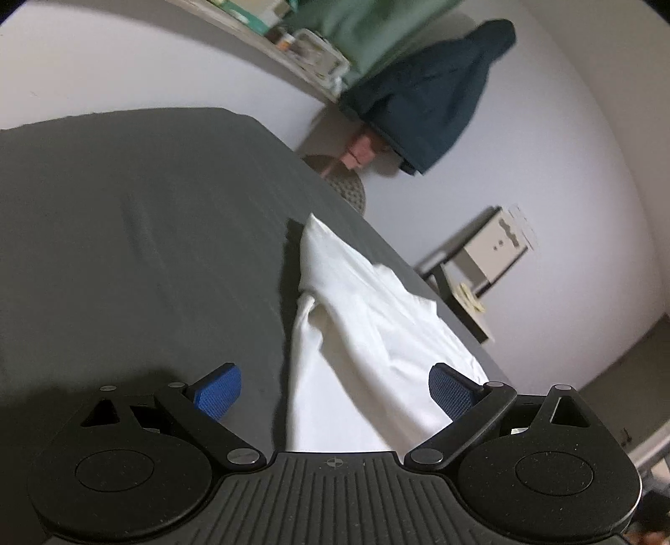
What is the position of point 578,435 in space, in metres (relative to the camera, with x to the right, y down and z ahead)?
(0.065, 0.037, 0.058)

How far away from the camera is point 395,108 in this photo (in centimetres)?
115.7

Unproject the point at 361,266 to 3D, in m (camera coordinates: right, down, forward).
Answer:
(0.038, -0.035, 0.418)

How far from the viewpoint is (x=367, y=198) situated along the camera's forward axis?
5.832 feet

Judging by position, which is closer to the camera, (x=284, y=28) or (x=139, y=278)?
(x=139, y=278)

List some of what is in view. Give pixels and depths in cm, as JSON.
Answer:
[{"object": "dark blue jacket", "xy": [427, 92], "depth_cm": 110.6}, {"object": "dark grey bed sheet", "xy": [126, 235], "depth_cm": 17.2}, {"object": "small table", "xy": [465, 268], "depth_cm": 185.5}, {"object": "woven basket", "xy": [348, 185], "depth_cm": 169.2}, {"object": "white shirt", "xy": [360, 331], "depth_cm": 30.3}]

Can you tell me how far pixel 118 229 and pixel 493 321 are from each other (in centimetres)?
231.9

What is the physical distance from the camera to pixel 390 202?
1.77 meters

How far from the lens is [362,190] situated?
5.689ft

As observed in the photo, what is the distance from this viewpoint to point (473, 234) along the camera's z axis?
5.762 ft

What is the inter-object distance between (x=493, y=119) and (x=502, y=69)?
33.0cm

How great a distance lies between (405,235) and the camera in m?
1.86

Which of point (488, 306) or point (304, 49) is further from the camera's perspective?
point (488, 306)

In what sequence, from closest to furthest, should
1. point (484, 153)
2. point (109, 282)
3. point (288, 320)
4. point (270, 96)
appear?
point (109, 282), point (288, 320), point (270, 96), point (484, 153)

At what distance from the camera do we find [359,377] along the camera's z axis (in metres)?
0.28

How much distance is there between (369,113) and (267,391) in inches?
52.51

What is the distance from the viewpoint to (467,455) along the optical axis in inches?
2.45

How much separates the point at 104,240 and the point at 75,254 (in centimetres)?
2.5
